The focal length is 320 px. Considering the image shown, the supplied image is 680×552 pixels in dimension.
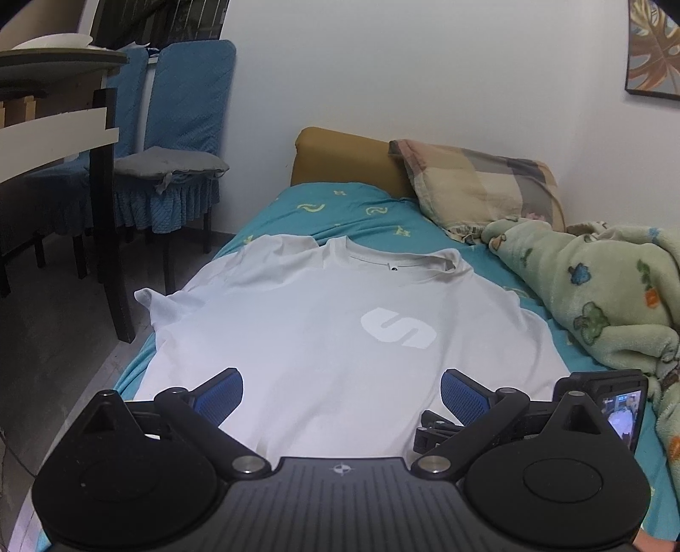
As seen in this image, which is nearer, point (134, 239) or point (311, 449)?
point (311, 449)

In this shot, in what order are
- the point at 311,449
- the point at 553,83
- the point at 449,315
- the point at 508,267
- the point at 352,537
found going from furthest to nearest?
the point at 553,83, the point at 508,267, the point at 449,315, the point at 311,449, the point at 352,537

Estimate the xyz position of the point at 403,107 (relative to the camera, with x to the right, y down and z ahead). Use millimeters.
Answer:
(225, -713, 1036)

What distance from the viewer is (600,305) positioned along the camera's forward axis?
1.446 ft

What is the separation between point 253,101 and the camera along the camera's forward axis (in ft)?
3.439

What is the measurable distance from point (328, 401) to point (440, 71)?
4.029ft

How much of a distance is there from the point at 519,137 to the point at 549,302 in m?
0.875

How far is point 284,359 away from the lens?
0.319m

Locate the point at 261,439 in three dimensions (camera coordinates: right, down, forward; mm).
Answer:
(-68, 120, 236)

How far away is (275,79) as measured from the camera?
100.2cm

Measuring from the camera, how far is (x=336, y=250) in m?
0.545

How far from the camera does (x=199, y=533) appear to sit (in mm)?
37

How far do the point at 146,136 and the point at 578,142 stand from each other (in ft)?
6.146

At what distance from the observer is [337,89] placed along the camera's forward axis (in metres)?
1.016

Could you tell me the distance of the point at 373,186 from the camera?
1.043 metres

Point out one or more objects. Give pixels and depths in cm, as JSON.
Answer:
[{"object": "bunched blanket", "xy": [604, 297], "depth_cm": 43.8}]

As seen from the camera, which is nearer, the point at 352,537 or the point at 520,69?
the point at 352,537

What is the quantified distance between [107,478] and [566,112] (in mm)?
1605
